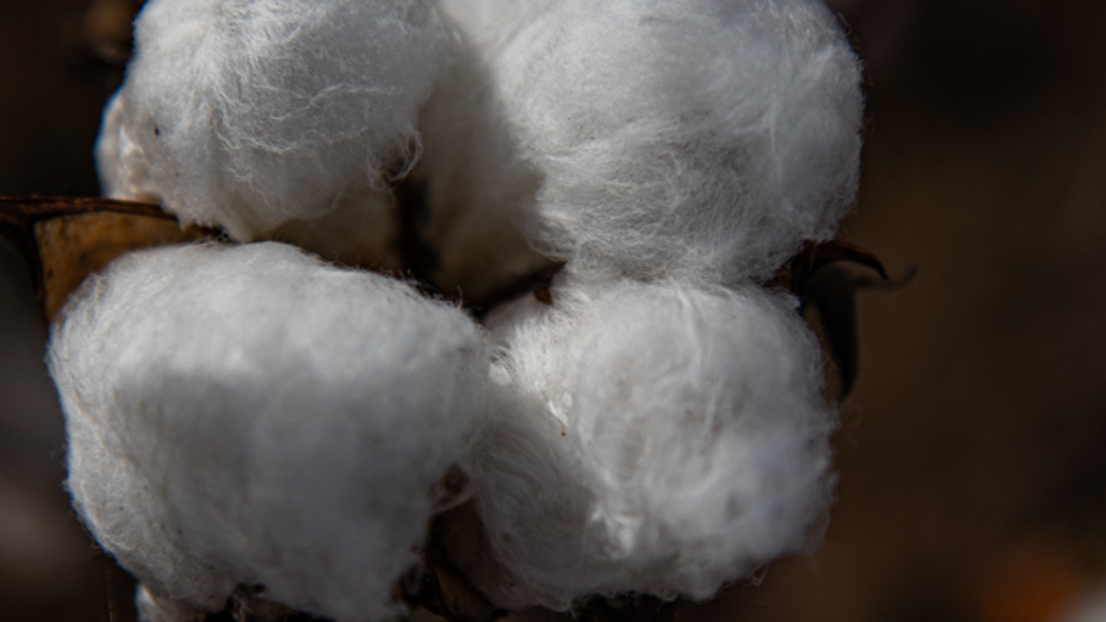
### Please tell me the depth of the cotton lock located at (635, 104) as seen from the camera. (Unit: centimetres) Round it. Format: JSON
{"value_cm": 9}

